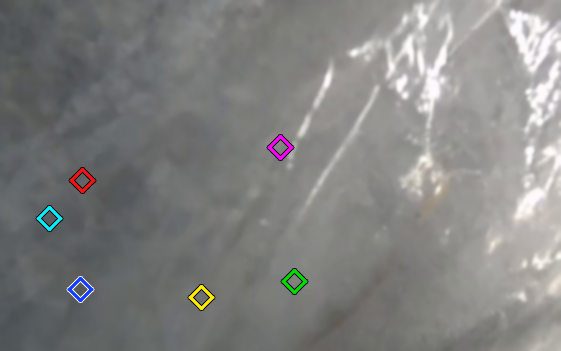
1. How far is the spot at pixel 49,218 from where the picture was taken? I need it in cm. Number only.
11.0
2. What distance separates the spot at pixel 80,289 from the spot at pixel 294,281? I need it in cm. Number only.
4.4
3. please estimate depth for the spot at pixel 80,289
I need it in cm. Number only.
11.1
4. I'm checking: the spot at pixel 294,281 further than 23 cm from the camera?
nope
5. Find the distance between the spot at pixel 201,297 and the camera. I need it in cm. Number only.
10.5
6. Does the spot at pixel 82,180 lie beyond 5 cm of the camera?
yep
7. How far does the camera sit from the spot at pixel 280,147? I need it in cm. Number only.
9.7
